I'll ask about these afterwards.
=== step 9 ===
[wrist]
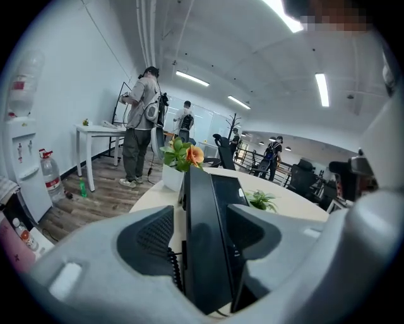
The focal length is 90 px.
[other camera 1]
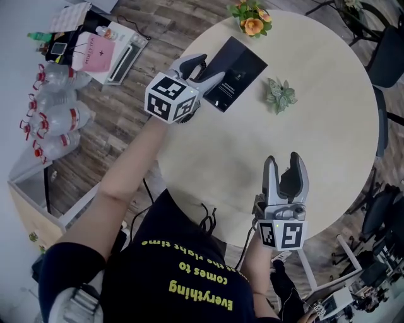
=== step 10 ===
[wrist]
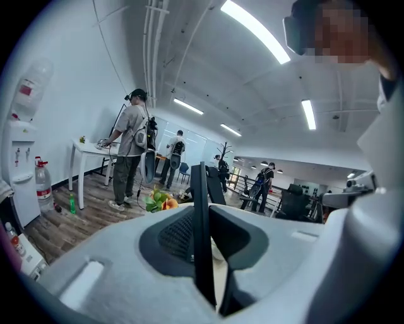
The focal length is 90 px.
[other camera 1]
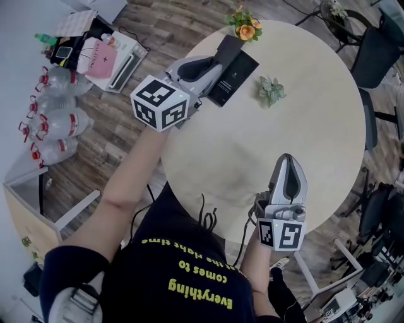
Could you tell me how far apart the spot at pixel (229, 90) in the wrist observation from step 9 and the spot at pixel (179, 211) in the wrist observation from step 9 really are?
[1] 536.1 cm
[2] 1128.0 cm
1
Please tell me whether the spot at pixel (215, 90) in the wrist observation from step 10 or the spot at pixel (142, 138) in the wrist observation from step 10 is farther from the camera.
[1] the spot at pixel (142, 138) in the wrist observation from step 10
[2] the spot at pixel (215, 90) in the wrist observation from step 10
2
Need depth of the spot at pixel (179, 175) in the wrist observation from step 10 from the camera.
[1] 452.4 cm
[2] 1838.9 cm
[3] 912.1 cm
1
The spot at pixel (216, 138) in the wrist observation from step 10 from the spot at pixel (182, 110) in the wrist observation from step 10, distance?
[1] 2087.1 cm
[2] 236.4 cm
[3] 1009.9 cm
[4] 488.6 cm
2
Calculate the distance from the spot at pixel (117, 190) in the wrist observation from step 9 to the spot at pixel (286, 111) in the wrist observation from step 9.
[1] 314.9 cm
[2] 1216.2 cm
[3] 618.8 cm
3
